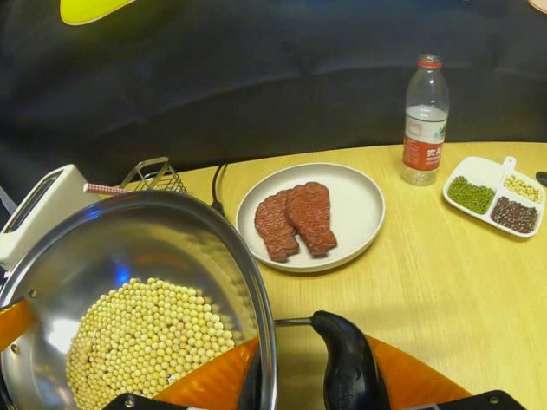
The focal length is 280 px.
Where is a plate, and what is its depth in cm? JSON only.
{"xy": [357, 199], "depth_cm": 40.8}
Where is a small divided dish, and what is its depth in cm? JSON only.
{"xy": [476, 169], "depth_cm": 40.0}
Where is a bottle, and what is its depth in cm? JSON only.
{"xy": [426, 95], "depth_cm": 31.1}
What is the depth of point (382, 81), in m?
0.408
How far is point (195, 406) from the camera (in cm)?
6.9
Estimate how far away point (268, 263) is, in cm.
33.8
